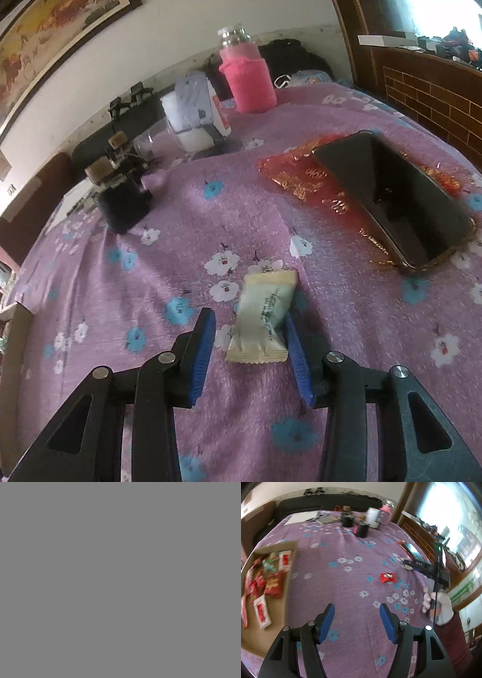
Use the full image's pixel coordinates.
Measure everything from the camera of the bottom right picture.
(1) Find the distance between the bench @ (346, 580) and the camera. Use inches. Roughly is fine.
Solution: Close to 9 inches.
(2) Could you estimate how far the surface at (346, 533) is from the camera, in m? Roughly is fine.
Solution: I'd estimate 0.34 meters.
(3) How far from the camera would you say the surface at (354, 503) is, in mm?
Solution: The depth is 1070 millimeters.
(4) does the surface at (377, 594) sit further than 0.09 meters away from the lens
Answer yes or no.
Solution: Yes
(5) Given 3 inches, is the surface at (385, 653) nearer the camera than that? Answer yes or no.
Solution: No
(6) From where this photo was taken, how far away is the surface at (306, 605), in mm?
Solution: Roughly 164 millimeters.
